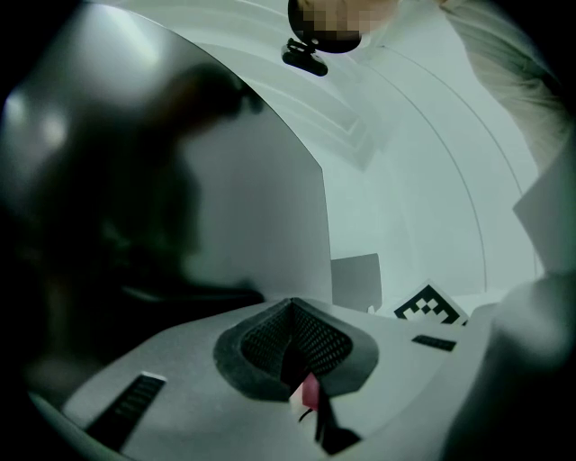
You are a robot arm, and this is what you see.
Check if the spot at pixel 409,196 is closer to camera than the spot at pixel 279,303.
Nope.

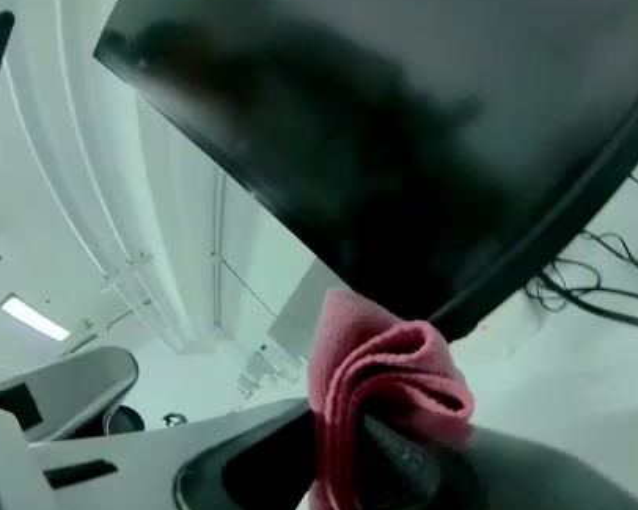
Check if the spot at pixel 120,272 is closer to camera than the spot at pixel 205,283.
Yep.

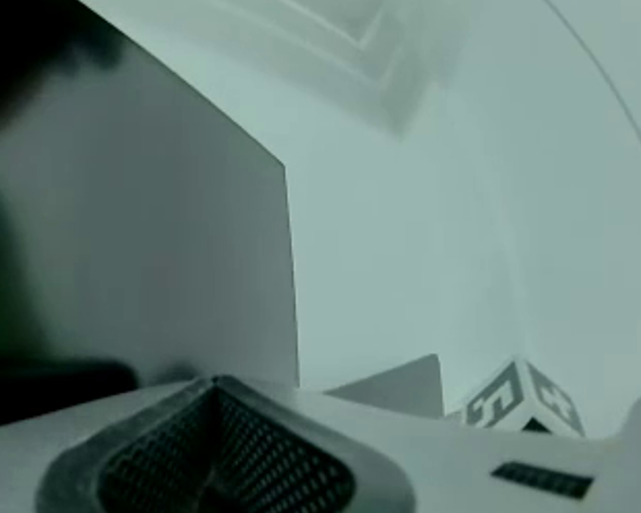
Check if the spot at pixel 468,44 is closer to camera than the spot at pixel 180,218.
Nope.

